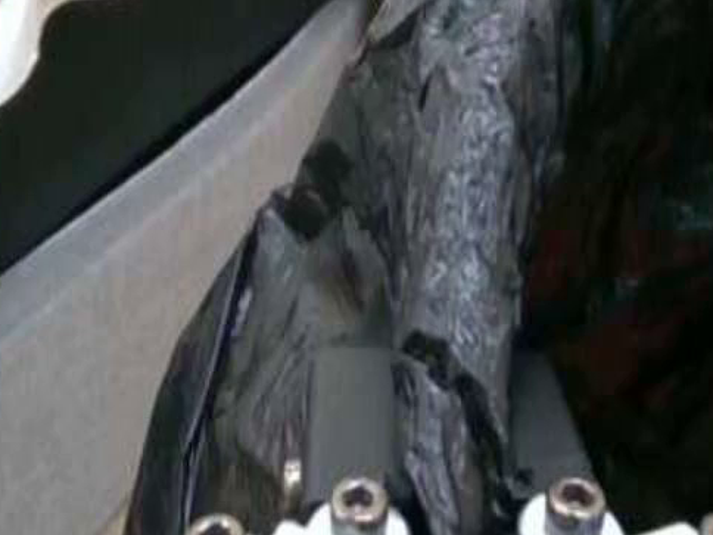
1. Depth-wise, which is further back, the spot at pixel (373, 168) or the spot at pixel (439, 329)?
The spot at pixel (373, 168).
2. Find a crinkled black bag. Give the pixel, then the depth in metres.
(458, 249), 0.108 m
